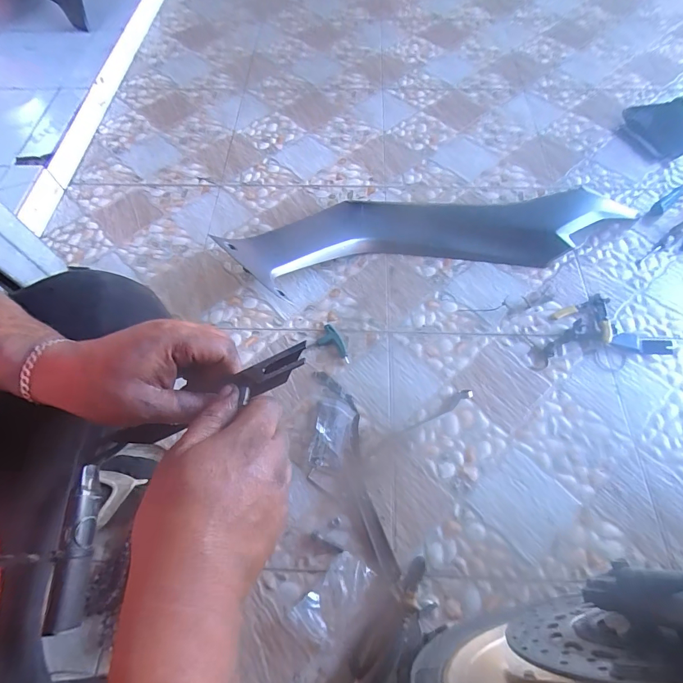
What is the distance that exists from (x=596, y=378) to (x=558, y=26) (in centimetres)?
117.1

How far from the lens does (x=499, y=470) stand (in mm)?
623

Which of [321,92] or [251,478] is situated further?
[321,92]

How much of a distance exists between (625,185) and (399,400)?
2.553 feet

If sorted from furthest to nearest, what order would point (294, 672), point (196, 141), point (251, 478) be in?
1. point (196, 141)
2. point (294, 672)
3. point (251, 478)

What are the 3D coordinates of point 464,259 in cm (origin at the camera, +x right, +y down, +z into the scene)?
(26.1, -17.4, 81.5)

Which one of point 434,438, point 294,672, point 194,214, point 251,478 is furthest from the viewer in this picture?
point 194,214

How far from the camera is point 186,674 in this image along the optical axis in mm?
166

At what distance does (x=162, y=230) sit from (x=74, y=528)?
71.4 centimetres

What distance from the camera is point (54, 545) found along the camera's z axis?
0.295m

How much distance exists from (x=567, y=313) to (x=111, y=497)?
0.851m

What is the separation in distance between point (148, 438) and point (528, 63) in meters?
1.350

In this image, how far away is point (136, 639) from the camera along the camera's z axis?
169 millimetres

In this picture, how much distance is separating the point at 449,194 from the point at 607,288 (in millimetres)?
394

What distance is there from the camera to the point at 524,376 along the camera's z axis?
0.697m

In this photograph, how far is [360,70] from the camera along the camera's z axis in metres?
1.095

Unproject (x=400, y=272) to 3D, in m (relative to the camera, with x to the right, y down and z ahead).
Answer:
(0.124, -0.144, 0.809)

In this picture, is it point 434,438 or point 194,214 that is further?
point 194,214

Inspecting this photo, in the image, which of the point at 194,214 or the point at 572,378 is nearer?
the point at 572,378

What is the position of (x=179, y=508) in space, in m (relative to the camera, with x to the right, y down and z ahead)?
(-0.085, 0.087, 0.201)

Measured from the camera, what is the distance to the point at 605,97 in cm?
104.3

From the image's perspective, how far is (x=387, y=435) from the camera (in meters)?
0.654

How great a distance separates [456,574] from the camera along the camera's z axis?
1.823ft
